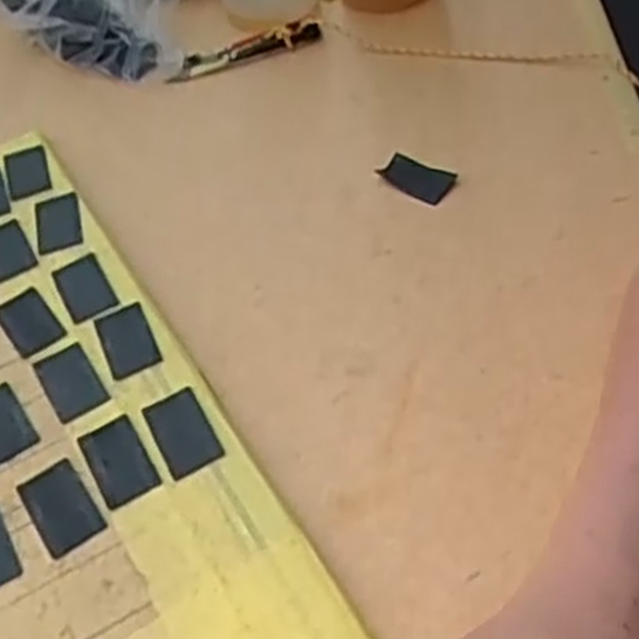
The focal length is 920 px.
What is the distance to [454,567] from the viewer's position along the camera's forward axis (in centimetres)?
34.8

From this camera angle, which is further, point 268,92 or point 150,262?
point 268,92

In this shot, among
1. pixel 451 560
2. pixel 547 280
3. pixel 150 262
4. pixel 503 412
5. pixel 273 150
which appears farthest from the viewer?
pixel 273 150

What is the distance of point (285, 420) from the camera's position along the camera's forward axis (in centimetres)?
41.0

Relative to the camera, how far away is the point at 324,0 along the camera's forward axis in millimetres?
654

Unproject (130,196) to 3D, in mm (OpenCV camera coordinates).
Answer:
(-104, -68, 519)

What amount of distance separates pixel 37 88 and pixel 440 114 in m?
0.266

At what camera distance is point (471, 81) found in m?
0.537

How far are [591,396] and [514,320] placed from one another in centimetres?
5.5

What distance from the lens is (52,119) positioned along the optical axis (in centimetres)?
58.1

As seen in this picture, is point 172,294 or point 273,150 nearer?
point 172,294

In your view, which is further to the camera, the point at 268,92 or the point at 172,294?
the point at 268,92

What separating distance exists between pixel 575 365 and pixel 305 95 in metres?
0.266

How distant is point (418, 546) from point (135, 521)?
114 mm

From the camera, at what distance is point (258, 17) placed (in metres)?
0.621

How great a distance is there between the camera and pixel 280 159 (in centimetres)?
52.9

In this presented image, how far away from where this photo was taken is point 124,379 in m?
0.426

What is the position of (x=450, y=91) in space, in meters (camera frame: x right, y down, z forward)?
(0.078, -0.137, 0.540)

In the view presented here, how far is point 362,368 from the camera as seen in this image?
1.381ft

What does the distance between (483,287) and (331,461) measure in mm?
117

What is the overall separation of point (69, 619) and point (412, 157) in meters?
0.296

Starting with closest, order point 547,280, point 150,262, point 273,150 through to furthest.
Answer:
point 547,280 → point 150,262 → point 273,150

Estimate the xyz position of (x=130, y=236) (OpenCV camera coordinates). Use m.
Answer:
(-0.100, -0.044, 0.500)
